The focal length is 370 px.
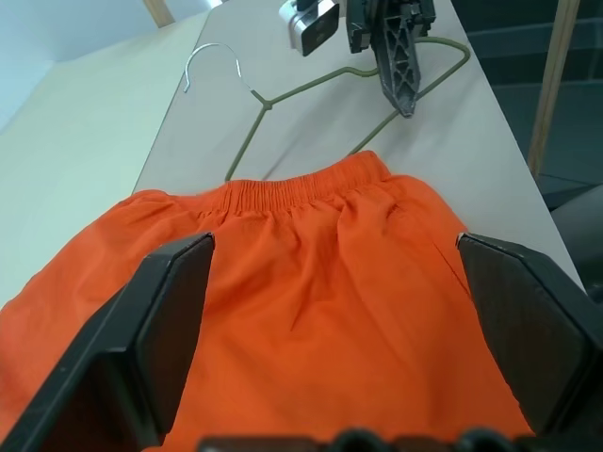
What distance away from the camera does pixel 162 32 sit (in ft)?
2.13

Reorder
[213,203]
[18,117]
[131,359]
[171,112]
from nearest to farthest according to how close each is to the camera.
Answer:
[131,359], [213,203], [171,112], [18,117]

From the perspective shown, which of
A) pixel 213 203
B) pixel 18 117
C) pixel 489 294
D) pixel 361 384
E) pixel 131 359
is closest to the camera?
pixel 131 359

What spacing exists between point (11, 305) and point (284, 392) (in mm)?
241

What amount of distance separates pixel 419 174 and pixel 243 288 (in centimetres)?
16.9

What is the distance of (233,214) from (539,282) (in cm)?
24.7

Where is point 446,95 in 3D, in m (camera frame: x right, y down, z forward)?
(0.133, -0.119, 0.341)

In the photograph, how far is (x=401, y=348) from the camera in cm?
21.2

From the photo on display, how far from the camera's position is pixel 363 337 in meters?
0.23

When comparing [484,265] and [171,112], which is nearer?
[484,265]

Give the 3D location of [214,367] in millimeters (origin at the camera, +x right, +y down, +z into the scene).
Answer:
(-55, 91, 231)

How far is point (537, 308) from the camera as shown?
0.235ft

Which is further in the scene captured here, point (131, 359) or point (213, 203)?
point (213, 203)

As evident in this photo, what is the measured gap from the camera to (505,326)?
0.271 ft

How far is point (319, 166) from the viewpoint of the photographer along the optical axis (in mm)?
339

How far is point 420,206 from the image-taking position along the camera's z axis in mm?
257

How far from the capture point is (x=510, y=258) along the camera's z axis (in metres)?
0.08

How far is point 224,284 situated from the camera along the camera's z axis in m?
0.25

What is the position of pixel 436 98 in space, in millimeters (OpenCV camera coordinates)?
(125, -117, 343)

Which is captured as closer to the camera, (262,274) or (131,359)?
(131,359)

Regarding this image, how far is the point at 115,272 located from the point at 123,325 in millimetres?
240

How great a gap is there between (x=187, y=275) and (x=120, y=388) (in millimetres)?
26

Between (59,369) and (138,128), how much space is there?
1.572ft
